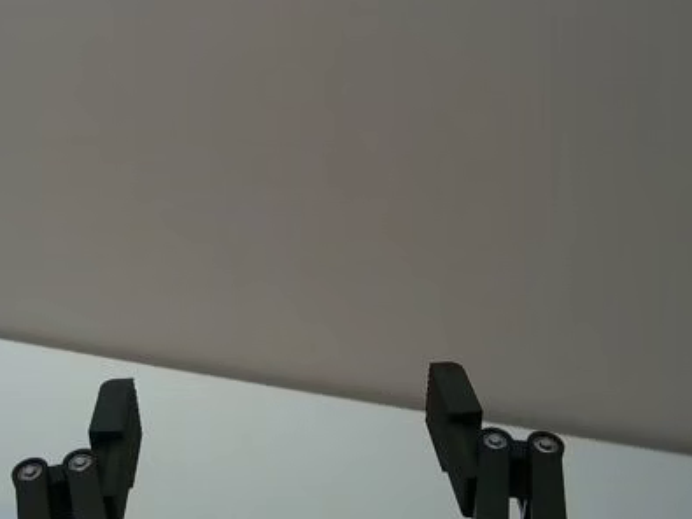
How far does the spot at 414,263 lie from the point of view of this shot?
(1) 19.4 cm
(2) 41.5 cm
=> 2
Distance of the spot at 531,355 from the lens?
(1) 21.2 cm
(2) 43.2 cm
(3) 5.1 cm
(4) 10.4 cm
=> 2
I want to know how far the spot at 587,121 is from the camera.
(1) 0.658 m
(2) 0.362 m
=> 2
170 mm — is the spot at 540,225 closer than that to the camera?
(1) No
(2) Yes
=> 1
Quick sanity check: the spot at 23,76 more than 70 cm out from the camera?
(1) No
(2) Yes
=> 1
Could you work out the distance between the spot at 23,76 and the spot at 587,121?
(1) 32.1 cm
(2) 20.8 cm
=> 1
